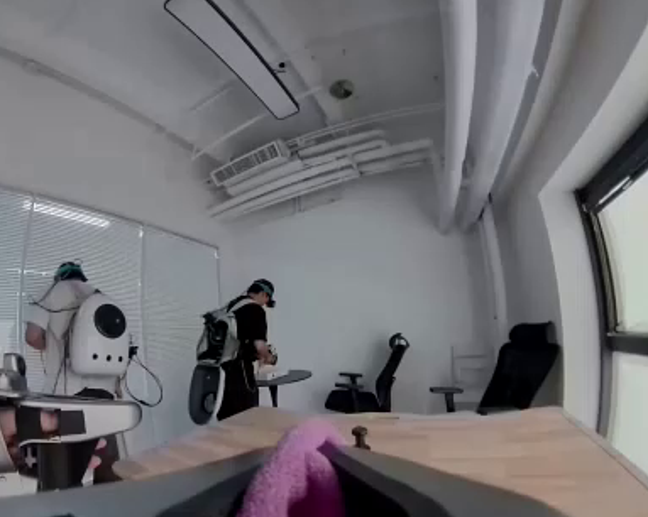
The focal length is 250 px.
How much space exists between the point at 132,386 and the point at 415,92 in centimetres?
379.9

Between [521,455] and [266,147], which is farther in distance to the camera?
[266,147]

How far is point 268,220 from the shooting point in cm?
331.2

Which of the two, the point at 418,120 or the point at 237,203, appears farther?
the point at 237,203

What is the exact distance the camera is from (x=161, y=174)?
2.558 meters

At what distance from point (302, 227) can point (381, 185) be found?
102.7cm

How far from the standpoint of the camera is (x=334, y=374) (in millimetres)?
2467

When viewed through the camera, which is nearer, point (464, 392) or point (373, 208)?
point (464, 392)

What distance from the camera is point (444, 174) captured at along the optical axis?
163.1 cm

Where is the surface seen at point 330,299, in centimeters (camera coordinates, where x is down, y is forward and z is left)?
(44.1, 271.6, -7.5)

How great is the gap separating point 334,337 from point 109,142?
3016mm

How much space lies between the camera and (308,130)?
283.8cm

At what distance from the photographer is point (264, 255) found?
3.185m

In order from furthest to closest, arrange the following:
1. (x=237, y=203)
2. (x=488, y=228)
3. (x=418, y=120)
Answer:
1. (x=237, y=203)
2. (x=418, y=120)
3. (x=488, y=228)

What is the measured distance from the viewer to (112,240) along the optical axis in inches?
76.69

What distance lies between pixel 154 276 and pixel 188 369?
104.9cm

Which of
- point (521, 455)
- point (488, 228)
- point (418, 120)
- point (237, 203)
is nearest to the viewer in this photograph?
point (521, 455)

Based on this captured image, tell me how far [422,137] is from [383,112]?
1.594 ft

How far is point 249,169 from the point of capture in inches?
101.62

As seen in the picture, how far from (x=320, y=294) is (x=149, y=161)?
237.2 centimetres

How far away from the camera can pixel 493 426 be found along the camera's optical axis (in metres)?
0.613

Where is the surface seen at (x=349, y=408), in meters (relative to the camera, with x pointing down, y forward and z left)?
(1.234, 1.875, -0.226)

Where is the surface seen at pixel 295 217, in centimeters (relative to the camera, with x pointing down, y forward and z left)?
(-51.3, 317.2, 34.8)
